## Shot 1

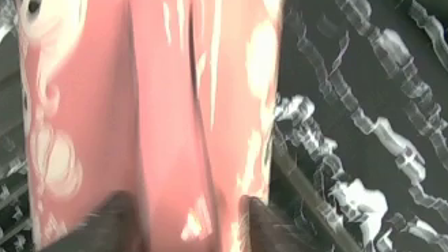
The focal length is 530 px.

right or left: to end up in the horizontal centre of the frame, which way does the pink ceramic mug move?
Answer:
right
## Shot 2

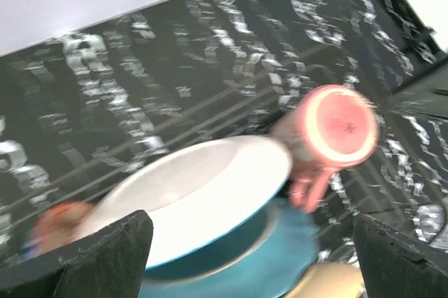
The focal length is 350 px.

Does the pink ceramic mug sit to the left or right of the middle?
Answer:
right
